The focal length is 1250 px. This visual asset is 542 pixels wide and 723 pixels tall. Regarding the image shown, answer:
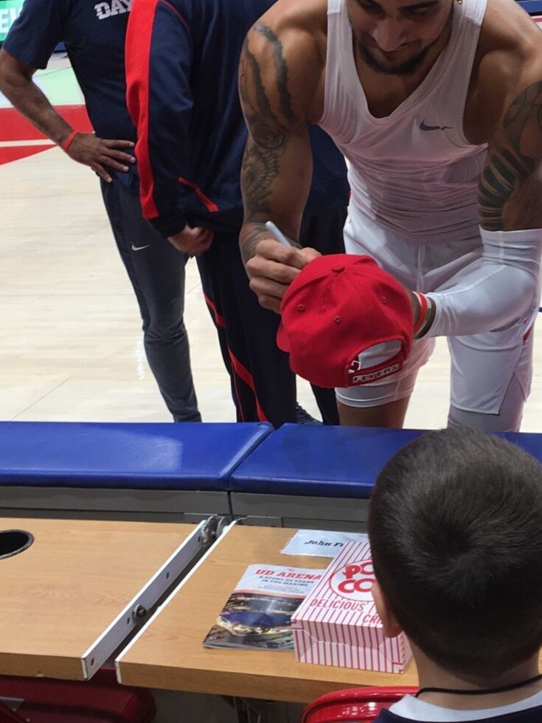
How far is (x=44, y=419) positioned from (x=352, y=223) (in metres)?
1.72

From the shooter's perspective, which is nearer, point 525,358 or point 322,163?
point 525,358

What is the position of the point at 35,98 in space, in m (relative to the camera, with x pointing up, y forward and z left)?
(0.78, 3.74, 0.69)

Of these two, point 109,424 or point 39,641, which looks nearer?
point 39,641

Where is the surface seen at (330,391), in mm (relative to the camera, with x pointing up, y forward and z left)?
(-81, 3382, -162)

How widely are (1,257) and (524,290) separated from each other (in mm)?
4501

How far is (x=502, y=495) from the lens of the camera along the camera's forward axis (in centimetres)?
106

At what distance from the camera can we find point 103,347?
16.1 feet

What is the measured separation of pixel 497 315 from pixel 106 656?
984mm

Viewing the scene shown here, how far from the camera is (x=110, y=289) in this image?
5.63 meters

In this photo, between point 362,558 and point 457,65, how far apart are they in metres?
0.91

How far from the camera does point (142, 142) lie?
9.64 feet

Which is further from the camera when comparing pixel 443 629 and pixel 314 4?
pixel 314 4

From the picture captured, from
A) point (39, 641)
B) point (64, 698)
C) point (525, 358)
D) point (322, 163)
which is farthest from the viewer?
point (322, 163)

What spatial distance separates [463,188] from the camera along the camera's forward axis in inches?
96.2

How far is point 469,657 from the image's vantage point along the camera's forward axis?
1.04m

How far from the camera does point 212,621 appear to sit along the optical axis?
5.74 ft

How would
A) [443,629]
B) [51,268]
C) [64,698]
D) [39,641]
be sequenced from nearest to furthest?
[443,629] < [39,641] < [64,698] < [51,268]

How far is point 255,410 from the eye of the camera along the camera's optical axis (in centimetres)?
319

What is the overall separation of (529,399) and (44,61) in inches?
71.4

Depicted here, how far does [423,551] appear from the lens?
1058mm

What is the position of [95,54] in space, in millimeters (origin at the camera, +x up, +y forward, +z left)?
(858, 3528, 490)

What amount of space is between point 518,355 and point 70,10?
1770 millimetres
